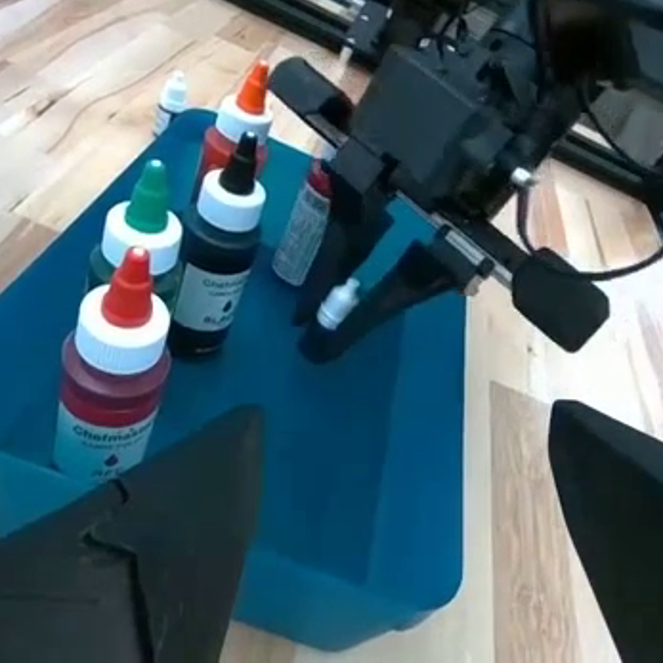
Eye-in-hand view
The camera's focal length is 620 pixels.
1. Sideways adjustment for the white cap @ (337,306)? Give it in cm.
About 1.9 centimeters to the left.
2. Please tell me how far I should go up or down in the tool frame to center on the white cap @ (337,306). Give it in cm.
Shift 3.6 centimeters down.
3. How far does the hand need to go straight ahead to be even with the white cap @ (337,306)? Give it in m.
0.180 meters forward.
